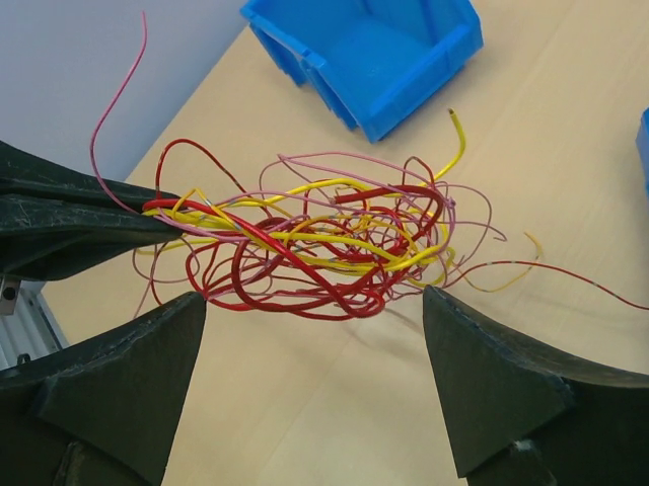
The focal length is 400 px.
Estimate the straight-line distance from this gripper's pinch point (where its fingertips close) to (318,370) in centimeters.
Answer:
23.1

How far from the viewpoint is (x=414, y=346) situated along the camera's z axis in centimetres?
33.0

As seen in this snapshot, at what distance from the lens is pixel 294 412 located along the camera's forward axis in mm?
354

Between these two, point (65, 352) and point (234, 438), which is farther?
point (234, 438)

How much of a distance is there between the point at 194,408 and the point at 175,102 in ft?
1.765

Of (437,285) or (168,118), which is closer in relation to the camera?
(437,285)

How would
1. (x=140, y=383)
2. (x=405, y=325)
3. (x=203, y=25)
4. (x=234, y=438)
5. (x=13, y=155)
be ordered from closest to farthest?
(x=140, y=383) → (x=13, y=155) → (x=405, y=325) → (x=234, y=438) → (x=203, y=25)

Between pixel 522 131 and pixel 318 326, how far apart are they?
263mm

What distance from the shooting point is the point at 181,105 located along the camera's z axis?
0.720 metres

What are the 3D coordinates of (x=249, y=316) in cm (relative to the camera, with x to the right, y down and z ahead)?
(-8.0, 7.4, 42.1)

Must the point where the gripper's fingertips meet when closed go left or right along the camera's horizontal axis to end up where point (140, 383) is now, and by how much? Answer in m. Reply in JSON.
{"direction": "left", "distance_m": 0.040}

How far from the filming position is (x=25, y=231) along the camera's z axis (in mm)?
155

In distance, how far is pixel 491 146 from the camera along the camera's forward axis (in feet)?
1.236

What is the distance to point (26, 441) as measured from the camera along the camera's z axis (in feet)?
0.202

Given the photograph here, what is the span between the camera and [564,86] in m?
0.368

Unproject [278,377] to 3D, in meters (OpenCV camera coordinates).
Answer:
(-0.045, 0.124, 0.376)

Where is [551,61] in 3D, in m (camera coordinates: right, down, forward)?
(0.219, -0.180, 0.386)

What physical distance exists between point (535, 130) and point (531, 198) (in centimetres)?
7.3

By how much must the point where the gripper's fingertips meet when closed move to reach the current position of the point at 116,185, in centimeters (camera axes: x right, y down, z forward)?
(-8.6, -4.5, 2.3)

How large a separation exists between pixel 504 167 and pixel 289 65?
0.305 m

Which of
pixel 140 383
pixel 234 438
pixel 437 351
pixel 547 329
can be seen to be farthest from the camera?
pixel 234 438

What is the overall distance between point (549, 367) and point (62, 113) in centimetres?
72.6

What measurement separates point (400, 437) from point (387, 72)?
0.397 metres

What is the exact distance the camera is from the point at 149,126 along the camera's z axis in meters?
0.697

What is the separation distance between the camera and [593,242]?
30.1cm

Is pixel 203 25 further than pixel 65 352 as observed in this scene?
Yes

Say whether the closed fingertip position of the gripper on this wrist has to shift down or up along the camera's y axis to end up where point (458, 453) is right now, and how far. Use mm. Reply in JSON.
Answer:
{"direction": "down", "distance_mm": 39}
